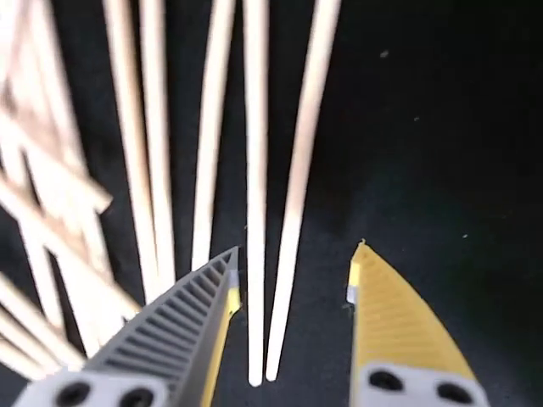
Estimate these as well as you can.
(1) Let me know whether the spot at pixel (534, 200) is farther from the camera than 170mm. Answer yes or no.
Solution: no
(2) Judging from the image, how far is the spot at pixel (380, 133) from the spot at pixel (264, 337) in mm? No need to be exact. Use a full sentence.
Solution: Measured in 3D, the distance from the spot at pixel (380, 133) to the spot at pixel (264, 337) is 94mm.
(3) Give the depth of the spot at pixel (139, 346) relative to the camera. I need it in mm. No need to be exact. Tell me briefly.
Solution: The depth at the spot at pixel (139, 346) is 85mm.
